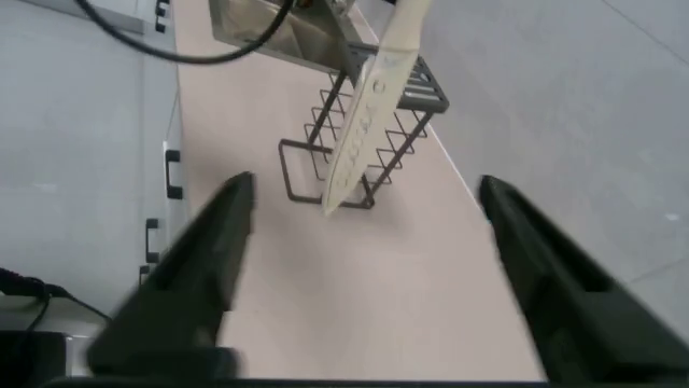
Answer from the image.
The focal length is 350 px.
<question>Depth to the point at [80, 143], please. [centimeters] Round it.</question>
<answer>130</answer>
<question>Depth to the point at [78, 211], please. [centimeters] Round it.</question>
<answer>115</answer>
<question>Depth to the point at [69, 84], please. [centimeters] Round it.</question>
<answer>144</answer>
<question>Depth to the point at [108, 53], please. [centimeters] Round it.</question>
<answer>164</answer>
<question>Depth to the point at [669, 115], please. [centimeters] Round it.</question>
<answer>50</answer>
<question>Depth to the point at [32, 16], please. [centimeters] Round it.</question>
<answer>159</answer>
